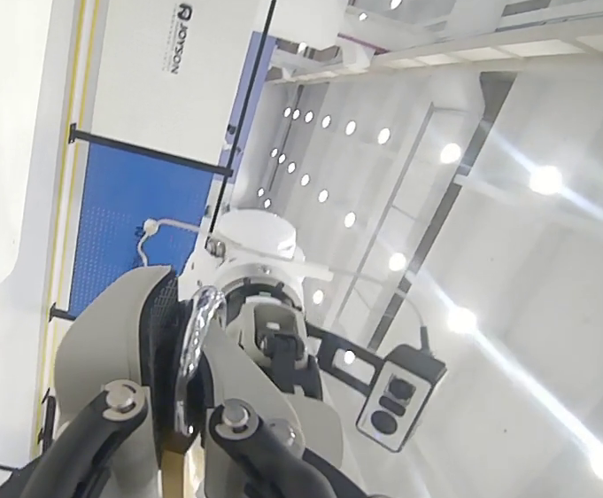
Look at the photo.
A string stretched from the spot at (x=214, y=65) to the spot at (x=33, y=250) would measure 1.8 metres.
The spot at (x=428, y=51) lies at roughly 10.1 metres from the camera.
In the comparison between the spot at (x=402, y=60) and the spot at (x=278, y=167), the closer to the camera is the spot at (x=402, y=60).
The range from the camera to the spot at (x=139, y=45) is 2.8 metres.
